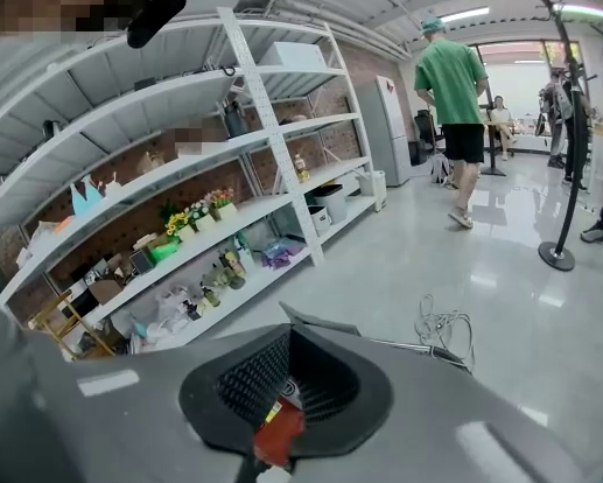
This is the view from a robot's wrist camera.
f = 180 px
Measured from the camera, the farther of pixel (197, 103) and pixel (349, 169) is pixel (349, 169).
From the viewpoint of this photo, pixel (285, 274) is 4.5 feet away.
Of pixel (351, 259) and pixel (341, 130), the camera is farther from pixel (341, 130).
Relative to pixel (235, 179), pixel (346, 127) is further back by 2.5 feet.
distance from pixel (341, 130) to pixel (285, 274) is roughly 6.8 feet
